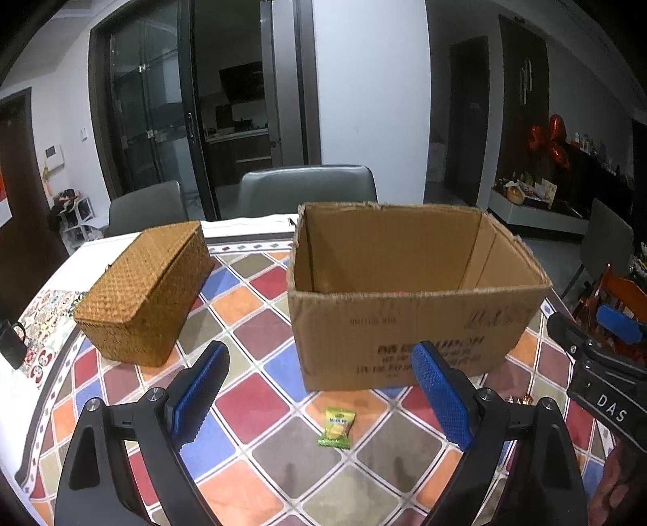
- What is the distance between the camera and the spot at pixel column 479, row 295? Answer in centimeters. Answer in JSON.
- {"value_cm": 15.0}
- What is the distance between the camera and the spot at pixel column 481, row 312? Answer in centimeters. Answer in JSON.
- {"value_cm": 16.1}
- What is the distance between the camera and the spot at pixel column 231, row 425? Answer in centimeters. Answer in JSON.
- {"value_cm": 21.9}
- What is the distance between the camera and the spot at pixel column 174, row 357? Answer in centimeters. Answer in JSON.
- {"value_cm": 28.6}
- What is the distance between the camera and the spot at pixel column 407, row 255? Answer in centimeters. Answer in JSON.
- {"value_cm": 30.1}
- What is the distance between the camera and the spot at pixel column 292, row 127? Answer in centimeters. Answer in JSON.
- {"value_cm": 122.8}
